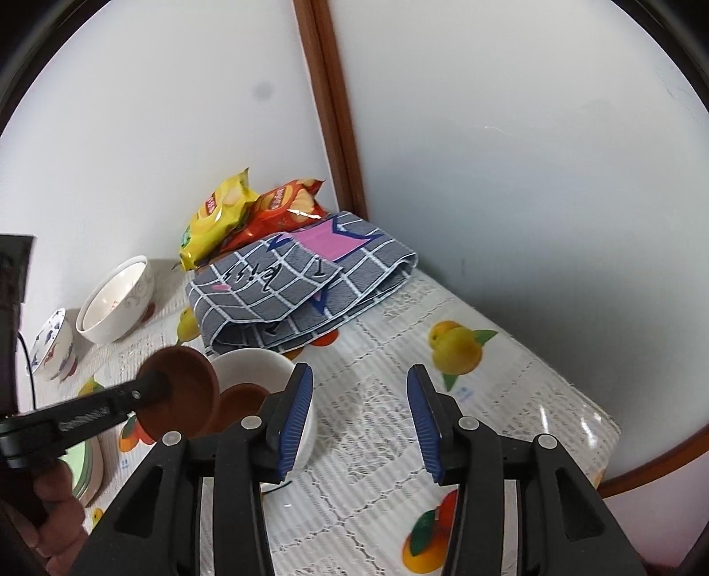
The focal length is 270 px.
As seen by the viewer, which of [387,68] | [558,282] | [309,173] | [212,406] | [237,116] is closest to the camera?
[212,406]

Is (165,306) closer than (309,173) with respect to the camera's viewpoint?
Yes

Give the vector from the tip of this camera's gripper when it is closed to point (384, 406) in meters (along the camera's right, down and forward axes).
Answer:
(0.020, 0.055, 0.100)

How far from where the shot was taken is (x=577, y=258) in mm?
256

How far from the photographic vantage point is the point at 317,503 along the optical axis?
17.2cm

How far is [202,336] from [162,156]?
0.394m

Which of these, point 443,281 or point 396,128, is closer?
point 396,128

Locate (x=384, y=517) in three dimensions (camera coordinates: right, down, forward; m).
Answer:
(0.018, 0.162, 0.159)

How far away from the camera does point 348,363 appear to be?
265 mm

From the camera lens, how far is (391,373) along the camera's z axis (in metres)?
0.251

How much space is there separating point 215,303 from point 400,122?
0.397 m

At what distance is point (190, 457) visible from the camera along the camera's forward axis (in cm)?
6.1

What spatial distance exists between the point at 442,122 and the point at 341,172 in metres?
0.294

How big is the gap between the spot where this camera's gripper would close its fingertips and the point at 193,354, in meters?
0.121

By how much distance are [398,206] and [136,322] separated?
53.3 cm

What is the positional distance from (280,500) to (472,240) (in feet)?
1.402

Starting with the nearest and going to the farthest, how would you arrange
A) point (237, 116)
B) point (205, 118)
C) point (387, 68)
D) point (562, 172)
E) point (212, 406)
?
point (212, 406)
point (562, 172)
point (387, 68)
point (205, 118)
point (237, 116)

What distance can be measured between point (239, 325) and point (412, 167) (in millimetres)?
372

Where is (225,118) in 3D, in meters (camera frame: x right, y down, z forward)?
(-0.260, -0.355, 0.392)

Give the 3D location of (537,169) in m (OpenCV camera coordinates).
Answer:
(0.211, -0.158, 0.245)

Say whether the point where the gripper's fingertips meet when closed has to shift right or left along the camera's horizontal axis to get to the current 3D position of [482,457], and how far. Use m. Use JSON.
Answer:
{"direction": "right", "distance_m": 0.032}

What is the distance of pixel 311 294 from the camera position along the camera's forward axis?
0.969 feet

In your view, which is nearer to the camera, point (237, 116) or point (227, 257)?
point (227, 257)

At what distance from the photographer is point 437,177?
1.294 ft

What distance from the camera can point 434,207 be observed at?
43.9 cm

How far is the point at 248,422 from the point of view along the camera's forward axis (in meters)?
0.074

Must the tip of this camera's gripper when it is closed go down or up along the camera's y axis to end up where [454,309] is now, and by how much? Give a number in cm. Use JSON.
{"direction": "up", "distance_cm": 2.9}
